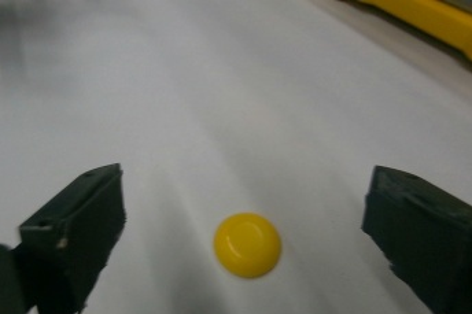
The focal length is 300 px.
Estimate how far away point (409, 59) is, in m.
0.204
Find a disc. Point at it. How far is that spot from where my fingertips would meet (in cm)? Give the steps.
Where the fingertips would meet: pixel (236, 187), depth ~ 11.2 cm
Disc: pixel (247, 244), depth ~ 12.6 cm
Forward = object depth - fingertip depth = 12.6 - 11.2 = 1.4 cm
Right of the fingertips ~ 0.6 cm
Down from the fingertips ~ 2.5 cm
Total distance = sqrt(forward**2 + right**2 + down**2) = sqrt(1.4**2 + 0.6**2 + 2.5**2) = 2.9 cm
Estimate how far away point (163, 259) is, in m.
0.129
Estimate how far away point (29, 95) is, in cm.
20.1
